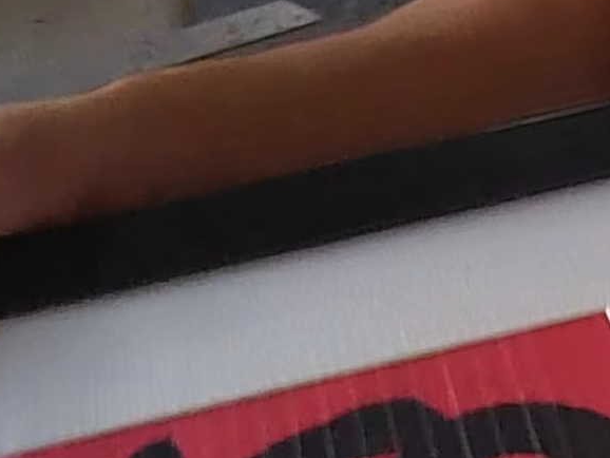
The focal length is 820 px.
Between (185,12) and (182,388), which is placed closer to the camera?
(182,388)

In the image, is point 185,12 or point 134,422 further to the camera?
point 185,12

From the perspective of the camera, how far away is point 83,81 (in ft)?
2.383

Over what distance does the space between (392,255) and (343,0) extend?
1939 mm

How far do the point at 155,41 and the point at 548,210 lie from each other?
583mm

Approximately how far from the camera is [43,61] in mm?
736

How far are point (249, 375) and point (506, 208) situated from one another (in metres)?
0.072

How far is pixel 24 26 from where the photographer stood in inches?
29.40

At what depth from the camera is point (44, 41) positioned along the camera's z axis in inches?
29.12

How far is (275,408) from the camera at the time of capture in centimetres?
17.2

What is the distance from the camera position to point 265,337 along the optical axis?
179 mm

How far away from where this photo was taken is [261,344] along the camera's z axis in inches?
7.04

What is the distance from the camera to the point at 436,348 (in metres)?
0.175

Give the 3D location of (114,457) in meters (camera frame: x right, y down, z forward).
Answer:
(-0.038, 0.046, 0.168)

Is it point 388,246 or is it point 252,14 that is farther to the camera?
point 252,14

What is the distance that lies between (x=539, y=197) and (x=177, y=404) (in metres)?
0.096

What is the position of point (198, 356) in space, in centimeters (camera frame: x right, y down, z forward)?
(-2.3, 2.7, 17.8)

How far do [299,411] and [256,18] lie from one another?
2.031 ft

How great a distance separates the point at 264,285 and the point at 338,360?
0.025 meters

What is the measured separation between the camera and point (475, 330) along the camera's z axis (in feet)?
0.582

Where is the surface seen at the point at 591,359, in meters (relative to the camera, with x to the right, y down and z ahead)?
(0.060, 0.027, 0.171)
